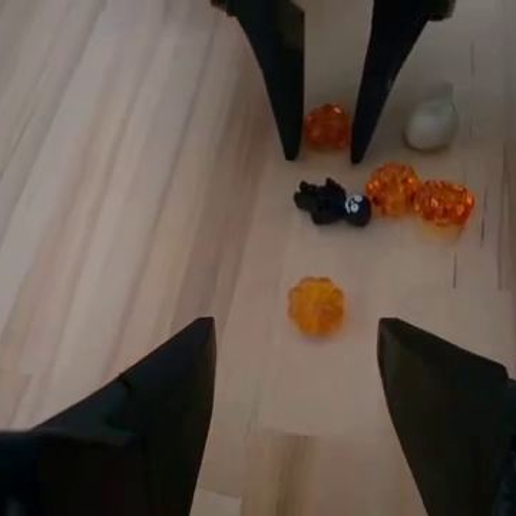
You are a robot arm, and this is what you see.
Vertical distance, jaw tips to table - 79 mm
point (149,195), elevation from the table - 0 mm
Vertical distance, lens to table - 185 mm
